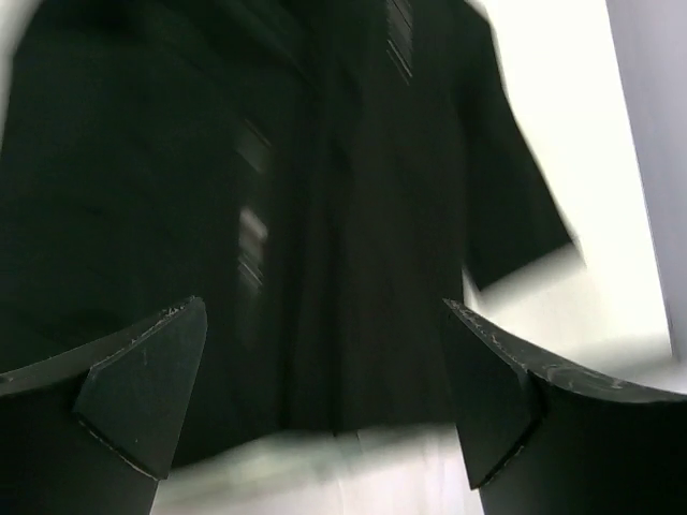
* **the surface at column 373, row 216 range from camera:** 16.2 inches
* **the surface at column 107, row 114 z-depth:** 13.6 inches
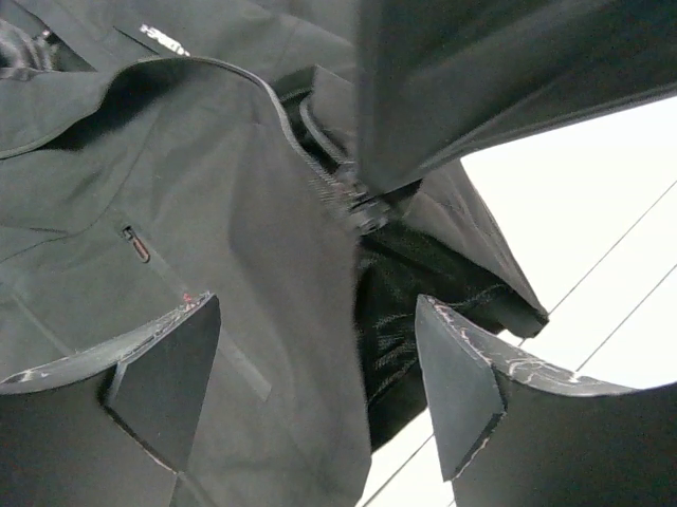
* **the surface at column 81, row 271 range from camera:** 14.4 inches
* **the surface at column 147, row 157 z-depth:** 14.0 inches
